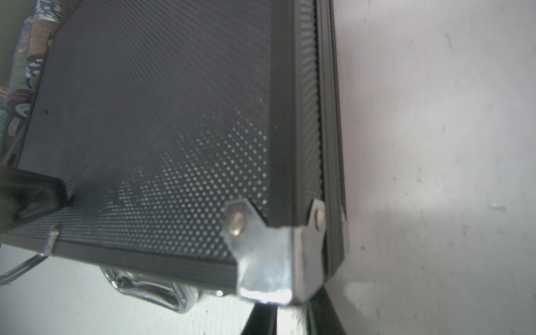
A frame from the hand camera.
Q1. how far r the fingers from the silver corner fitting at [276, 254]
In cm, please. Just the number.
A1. 5.7

